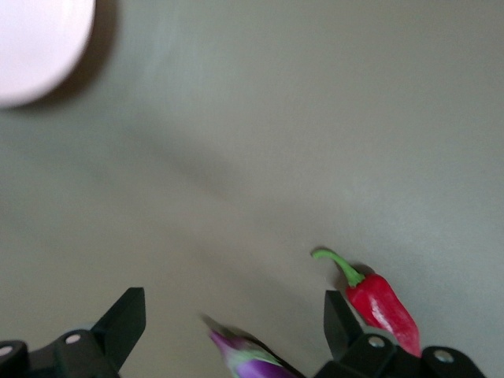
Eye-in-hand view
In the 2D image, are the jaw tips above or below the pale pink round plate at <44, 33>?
below
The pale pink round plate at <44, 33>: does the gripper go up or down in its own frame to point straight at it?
up
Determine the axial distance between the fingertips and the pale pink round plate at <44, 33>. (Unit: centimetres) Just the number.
13.7
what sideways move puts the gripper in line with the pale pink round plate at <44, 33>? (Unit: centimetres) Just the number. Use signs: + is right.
-18.7
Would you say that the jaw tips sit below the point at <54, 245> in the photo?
yes
